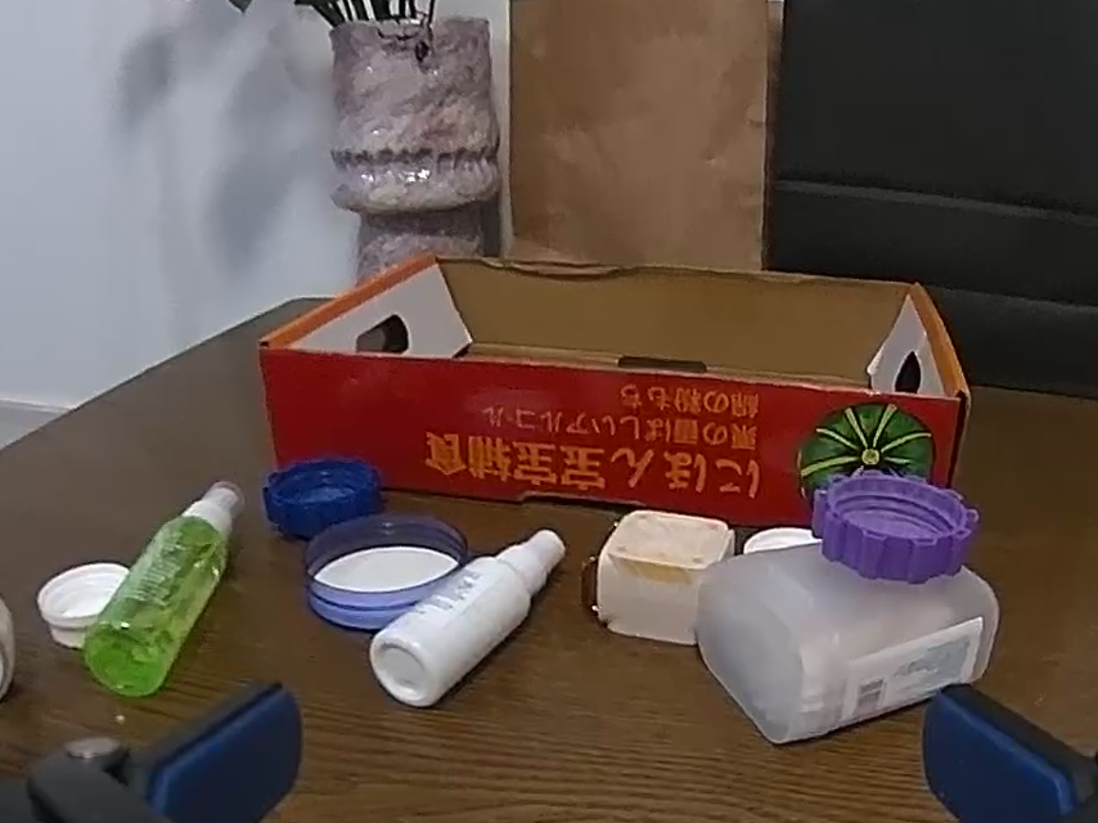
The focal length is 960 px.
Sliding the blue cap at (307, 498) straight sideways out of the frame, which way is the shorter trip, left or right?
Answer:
left
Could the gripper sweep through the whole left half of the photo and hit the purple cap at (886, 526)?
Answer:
no
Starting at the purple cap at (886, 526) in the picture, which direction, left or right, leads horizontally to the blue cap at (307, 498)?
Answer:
left
